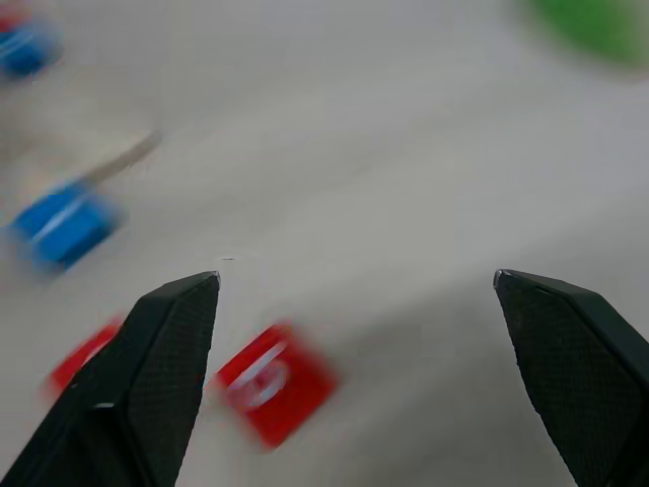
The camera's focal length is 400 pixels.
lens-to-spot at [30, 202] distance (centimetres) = 16.6
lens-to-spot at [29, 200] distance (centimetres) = 16.7
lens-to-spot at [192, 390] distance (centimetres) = 8.1
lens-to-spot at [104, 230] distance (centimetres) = 16.1
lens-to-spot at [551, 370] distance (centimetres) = 7.8
